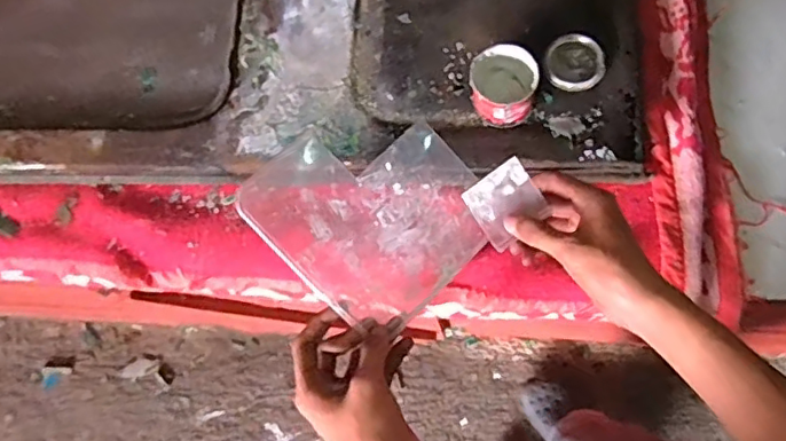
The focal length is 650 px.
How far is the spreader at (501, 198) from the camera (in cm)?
51.8
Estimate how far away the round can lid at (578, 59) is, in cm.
76.4
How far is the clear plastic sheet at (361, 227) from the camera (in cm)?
52.5
